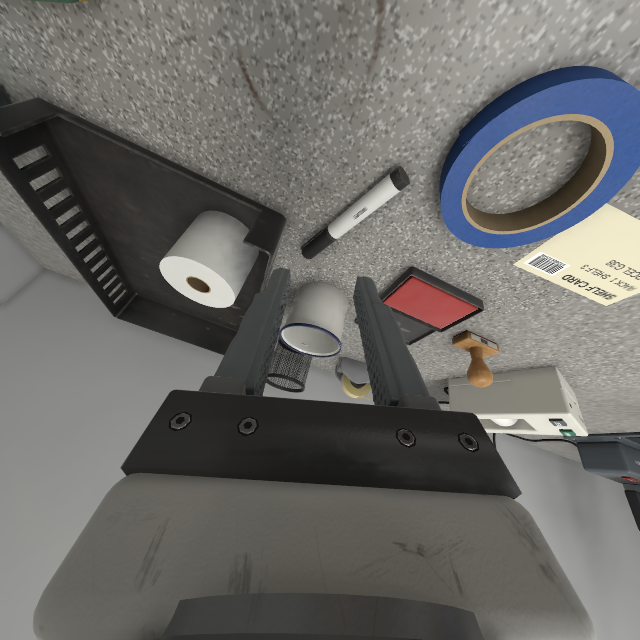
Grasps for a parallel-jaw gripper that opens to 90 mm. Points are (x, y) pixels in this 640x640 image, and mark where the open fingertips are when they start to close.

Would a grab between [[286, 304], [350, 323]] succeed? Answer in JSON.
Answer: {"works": true}

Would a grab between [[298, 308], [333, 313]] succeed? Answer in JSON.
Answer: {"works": false, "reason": "too_narrow"}

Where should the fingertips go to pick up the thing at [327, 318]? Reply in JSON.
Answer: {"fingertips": [[284, 304], [347, 317]]}

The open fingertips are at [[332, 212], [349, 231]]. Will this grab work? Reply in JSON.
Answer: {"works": true}

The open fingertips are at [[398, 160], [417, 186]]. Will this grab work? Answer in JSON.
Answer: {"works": false, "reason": "off_balance"}

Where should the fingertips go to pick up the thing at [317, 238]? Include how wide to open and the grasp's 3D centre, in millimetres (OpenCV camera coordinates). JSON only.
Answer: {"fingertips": [[334, 204], [358, 230]], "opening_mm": 38, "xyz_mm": [28, -105, 251]}

